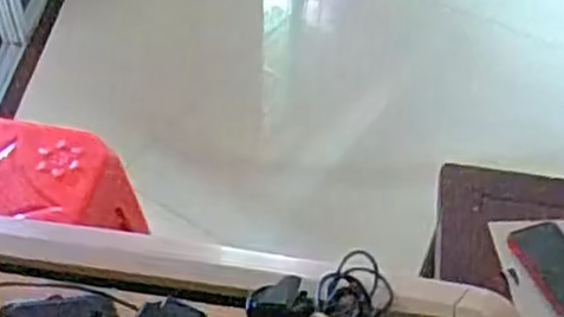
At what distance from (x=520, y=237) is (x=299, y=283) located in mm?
551

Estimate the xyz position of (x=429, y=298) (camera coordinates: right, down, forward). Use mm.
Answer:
(133, 129, 750)

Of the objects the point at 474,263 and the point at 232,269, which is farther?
the point at 474,263

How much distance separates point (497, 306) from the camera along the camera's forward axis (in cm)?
74.6

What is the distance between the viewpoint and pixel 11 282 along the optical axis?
71.6 centimetres

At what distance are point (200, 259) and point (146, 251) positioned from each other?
2.17 inches

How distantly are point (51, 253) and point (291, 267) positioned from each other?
0.237m

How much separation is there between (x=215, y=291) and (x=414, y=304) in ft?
0.594

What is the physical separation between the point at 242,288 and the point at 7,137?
0.523 m

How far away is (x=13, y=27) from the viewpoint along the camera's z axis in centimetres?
227.1

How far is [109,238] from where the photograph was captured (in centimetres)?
78.2

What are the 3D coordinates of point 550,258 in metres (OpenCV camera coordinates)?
(0.373, 0.142, 1.179)

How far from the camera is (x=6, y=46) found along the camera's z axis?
2318mm

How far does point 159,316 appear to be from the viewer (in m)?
0.618

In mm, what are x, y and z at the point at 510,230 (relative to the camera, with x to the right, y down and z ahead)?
(319, 103, 1183)

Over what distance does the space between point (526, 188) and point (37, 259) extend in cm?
78.4

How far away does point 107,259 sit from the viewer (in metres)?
0.754

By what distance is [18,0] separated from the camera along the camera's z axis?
226.8 cm

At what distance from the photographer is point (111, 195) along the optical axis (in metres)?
1.115
